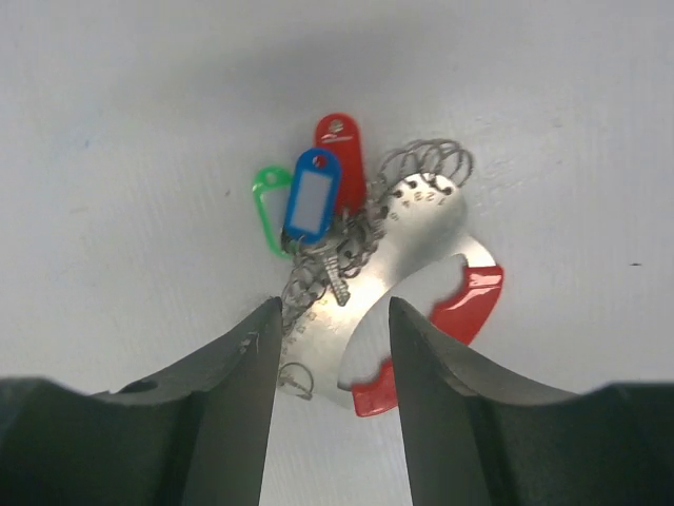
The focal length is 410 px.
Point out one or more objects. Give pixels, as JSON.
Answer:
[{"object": "red band", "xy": [469, 306]}]

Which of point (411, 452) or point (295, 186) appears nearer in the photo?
point (411, 452)

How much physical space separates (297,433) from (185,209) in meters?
0.149

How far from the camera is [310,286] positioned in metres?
0.223

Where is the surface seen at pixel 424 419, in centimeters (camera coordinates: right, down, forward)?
(1.9, 3.6, 9.1)

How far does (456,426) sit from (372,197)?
151 millimetres

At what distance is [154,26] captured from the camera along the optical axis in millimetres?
193

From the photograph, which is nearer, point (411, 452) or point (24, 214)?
point (411, 452)

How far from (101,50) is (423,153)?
0.165 m

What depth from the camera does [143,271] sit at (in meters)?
0.229

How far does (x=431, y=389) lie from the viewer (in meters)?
0.085

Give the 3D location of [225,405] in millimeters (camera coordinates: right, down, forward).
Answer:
(-21, 28, 77)

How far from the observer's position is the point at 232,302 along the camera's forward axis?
230 mm

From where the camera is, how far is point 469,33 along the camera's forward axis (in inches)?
7.23

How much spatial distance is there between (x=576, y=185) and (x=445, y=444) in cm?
17.3

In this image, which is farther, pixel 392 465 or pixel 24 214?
pixel 392 465

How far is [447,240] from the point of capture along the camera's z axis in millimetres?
211

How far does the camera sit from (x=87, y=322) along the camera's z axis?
0.793ft
